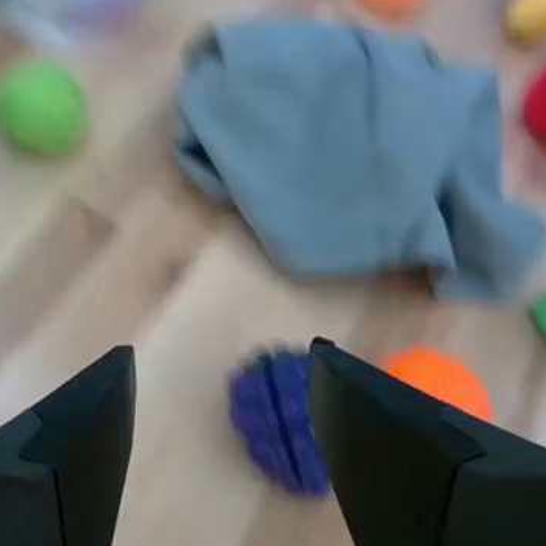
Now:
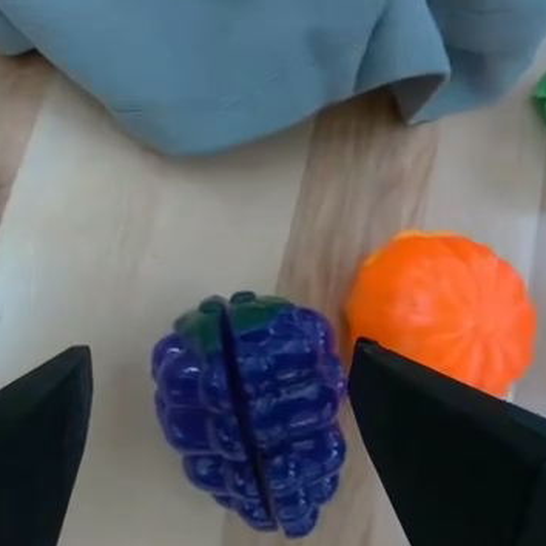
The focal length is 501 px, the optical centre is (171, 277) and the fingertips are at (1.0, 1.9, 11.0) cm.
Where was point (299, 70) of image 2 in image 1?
[369, 240]
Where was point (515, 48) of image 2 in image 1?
[508, 269]
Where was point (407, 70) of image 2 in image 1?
[427, 252]
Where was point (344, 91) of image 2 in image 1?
[392, 256]
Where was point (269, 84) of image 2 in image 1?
[351, 244]
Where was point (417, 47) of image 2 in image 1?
[433, 239]
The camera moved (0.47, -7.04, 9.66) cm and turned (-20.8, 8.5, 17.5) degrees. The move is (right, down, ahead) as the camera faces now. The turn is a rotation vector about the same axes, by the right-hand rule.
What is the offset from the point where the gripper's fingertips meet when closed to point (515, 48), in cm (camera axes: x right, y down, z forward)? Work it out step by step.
Same point in image 1: (508, 269)
Lens distortion: small
Without the rotation = (508, 269) rotated by (20.8, -8.5, -17.5) degrees = (393, -7)
Parallax in x = 393 - 515 = -122 px
Pixels from centre = 393 - 171 = 222 px
Depth = (focal length * move right - pixels from centre * move ahead) / parallax = (501 * 0.47 - 222 * 9.66) / (-122) = (235.47 - 2144.52) / (-122) = -1909.05 / (-122) = 15.6 cm
Right of the camera ~ 10.9 cm
Down from the camera ~ -7.2 cm
Offset = (right, down, depth) - fingertips = (10.9, -7.2, 15.6) - (1.0, 1.9, 11.0) = (9.9, -9.1, 4.6) cm
Between the fingers? no
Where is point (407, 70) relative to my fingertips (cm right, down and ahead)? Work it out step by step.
Same point in image 1: (427, 252)
Lens distortion: small
Without the rotation = (427, 252) rotated by (20.8, -8.5, -17.5) degrees = (314, -4)
Parallax in x = 314 - 407 = -93 px
Pixels from centre = 314 - 171 = 143 px
Depth = (focal length * move right - pixels from centre * move ahead) / parallax = (501 * 0.47 - 143 * 9.66) / (-93) = (235.47 - 1381.38) / (-93) = -1145.91 / (-93) = 12.3 cm
Right of the camera ~ 5.9 cm
Down from the camera ~ -5.2 cm
Offset = (right, down, depth) - fingertips = (5.9, -5.2, 12.3) - (1.0, 1.9, 11.0) = (4.9, -7.1, 1.3) cm
Between the fingers? no
